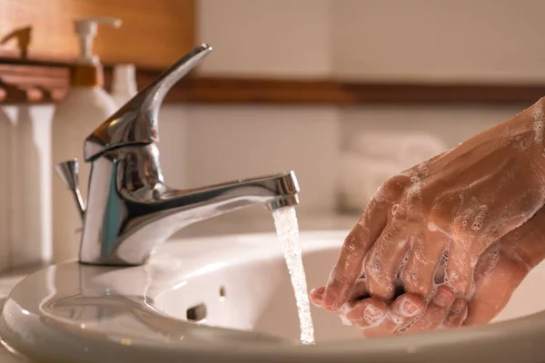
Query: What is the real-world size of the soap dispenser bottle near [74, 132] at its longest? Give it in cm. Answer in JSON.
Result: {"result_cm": 18.0}
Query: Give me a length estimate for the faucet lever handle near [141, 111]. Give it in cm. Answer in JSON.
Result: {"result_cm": 11.2}
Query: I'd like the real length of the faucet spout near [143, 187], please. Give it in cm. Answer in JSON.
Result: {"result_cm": 14.5}
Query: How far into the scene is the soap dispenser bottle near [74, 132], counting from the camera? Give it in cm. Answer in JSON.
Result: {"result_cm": 89.0}
